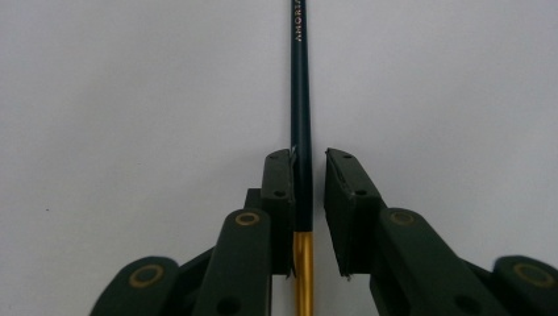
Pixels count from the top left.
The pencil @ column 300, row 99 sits 11 centimeters from the camera.
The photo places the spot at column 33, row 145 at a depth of 11 centimeters.
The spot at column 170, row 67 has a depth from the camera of 11 centimeters.
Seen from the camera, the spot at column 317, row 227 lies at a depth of 9 centimeters.
